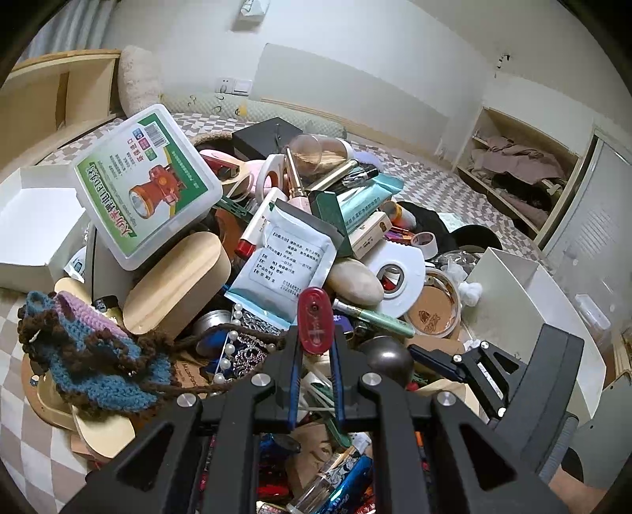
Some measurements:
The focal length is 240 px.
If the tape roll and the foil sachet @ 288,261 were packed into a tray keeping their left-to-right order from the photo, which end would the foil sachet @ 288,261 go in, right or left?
Left.

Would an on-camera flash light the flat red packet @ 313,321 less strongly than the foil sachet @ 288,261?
No.

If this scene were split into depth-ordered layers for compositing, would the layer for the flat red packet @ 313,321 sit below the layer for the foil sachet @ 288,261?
No.

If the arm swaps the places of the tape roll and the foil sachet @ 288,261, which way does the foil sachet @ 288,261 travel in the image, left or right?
Right.

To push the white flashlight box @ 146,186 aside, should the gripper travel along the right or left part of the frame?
Left.

